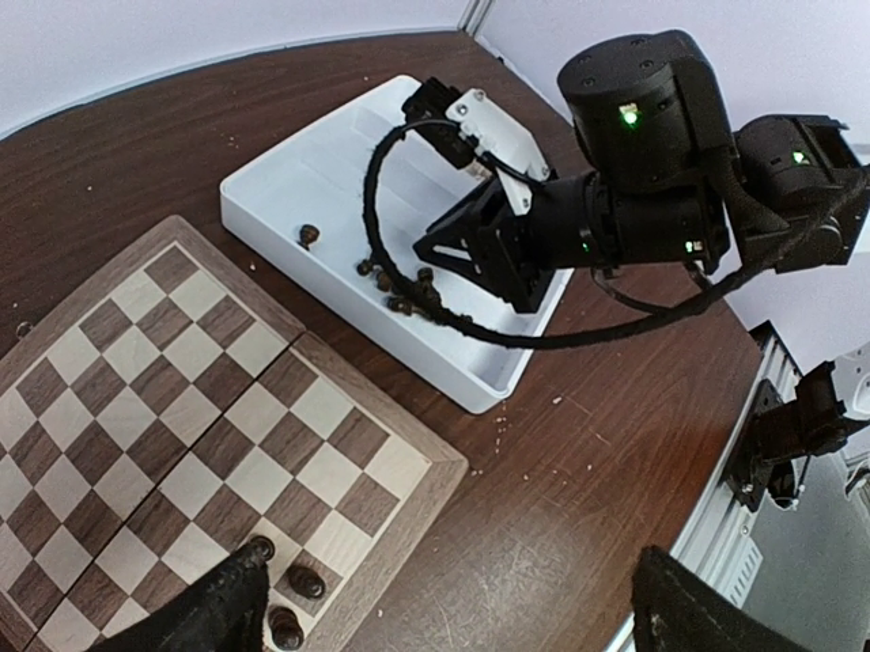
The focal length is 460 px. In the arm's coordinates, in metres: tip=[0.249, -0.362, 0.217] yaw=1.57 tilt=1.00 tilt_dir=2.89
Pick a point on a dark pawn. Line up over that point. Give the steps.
Dark pawn: pixel (303, 577)
Where the gripper would land: (340, 575)
Offset right in the image ~ -0.022 m
Offset up in the image ~ -0.004 m
Image right, in the arm's axes = (cos(yaw), sin(yaw)) = (cos(1.57), sin(1.57)) = (0.001, 1.000)
Image up, in the arm's axes = (-sin(yaw), cos(yaw)) = (-1.000, 0.001)
Move = offset right * image right + offset up * image up = -0.022 * (0.001, 1.000) + (-0.004) * (-1.000, 0.001) = (0.004, -0.022) m
Target = tip + move = (0.249, -0.362) + (0.004, -0.022) = (0.253, -0.384) m
Length of the move = sqrt(0.004**2 + (-0.022)**2) = 0.022 m
Lined up to begin with (within 0.02 m)? 0.022 >= 0.02, so no
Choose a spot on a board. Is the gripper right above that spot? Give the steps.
Board: pixel (180, 424)
Where the gripper would land: (340, 575)
Offset right in the image ~ -0.107 m
Offset up in the image ~ 0.075 m
Image right, in the arm's axes = (cos(yaw), sin(yaw)) = (cos(1.57), sin(1.57)) = (0.001, 1.000)
Image up, in the arm's axes = (-sin(yaw), cos(yaw)) = (-1.000, 0.001)
Move = offset right * image right + offset up * image up = -0.107 * (0.001, 1.000) + 0.075 * (-1.000, 0.001) = (-0.075, -0.107) m
Target = tip + move = (0.249, -0.362) + (-0.075, -0.107) = (0.174, -0.469) m
Length of the move = sqrt((-0.075)**2 + (-0.107)**2) = 0.131 m
Lined up (within 0.02 m)? 0.131 >= 0.02, so no
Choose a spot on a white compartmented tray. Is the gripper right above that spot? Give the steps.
White compartmented tray: pixel (306, 182)
Where the gripper would land: (340, 575)
Offset right in the image ~ -0.067 m
Offset up in the image ~ 0.313 m
Image right, in the arm's axes = (cos(yaw), sin(yaw)) = (cos(1.57), sin(1.57)) = (0.001, 1.000)
Image up, in the arm's axes = (-sin(yaw), cos(yaw)) = (-1.000, 0.001)
Move = offset right * image right + offset up * image up = -0.067 * (0.001, 1.000) + 0.313 * (-1.000, 0.001) = (-0.313, -0.067) m
Target = tip + move = (0.249, -0.362) + (-0.313, -0.067) = (-0.064, -0.429) m
Length of the move = sqrt((-0.313)**2 + (-0.067)**2) = 0.320 m
Lined up (within 0.02 m)? 0.320 >= 0.02, so no
